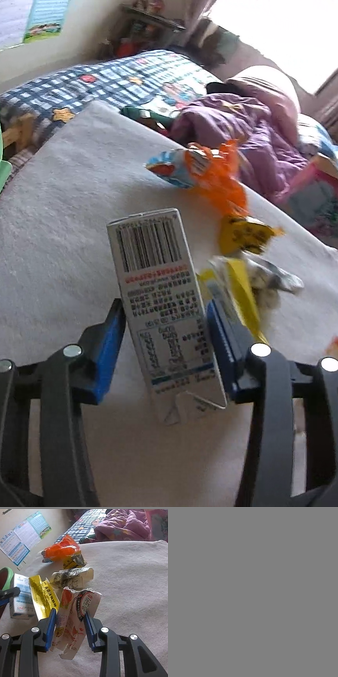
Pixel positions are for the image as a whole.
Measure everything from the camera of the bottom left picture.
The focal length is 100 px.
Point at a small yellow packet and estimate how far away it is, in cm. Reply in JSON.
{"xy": [72, 561], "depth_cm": 24.9}
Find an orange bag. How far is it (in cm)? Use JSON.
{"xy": [61, 550], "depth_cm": 28.4}
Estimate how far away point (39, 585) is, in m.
0.201
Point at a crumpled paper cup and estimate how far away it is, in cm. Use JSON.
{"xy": [72, 578], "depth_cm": 21.1}
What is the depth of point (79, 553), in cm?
23.6
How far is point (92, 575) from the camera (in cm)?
21.1
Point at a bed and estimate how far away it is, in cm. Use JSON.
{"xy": [125, 518], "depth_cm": 67.9}
